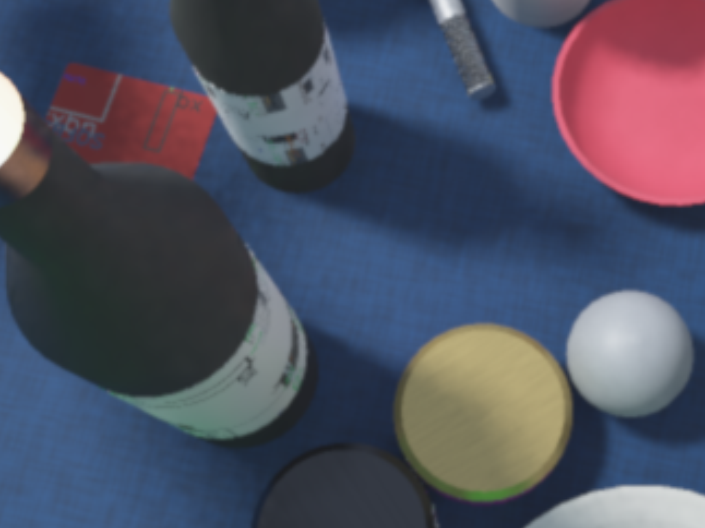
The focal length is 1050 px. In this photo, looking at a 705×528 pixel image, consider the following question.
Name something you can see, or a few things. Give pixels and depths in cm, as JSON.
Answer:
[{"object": "bowl", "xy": [671, 97], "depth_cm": 55.9}, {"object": "bolt", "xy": [450, 16], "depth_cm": 57.0}]

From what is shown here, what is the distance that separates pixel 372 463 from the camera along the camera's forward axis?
490 mm

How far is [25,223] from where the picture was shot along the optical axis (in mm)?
284

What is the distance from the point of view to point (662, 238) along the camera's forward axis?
54.0 centimetres

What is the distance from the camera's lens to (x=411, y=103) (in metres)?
0.579

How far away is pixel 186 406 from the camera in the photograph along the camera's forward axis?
0.416 metres

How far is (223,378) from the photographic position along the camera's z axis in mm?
403

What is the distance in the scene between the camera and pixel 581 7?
577 millimetres

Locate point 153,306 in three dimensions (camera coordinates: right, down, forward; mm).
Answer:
(-60, 13, 338)

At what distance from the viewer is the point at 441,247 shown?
55.3 cm
